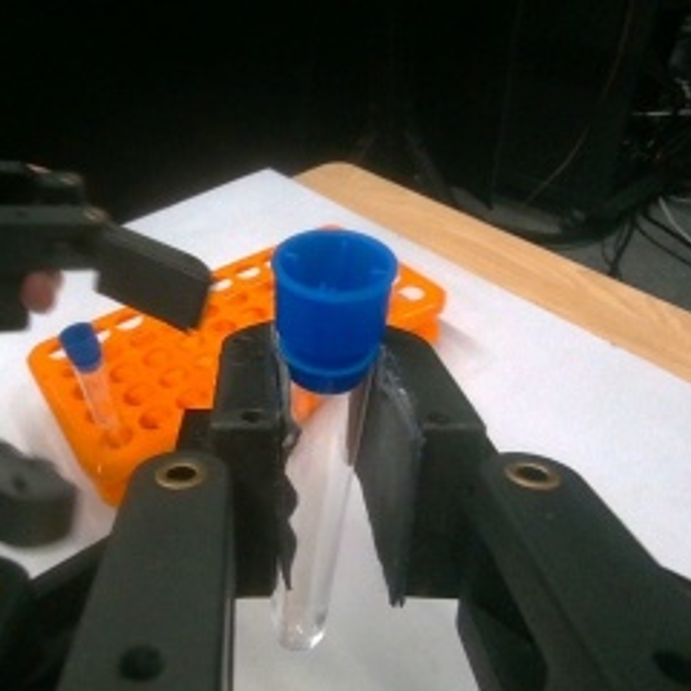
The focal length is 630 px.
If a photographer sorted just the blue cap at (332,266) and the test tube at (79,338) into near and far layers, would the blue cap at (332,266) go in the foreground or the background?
the foreground

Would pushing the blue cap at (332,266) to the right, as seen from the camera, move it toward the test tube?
no

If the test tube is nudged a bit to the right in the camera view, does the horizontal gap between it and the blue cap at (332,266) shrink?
yes

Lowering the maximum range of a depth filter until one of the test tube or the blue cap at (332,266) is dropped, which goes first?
the test tube

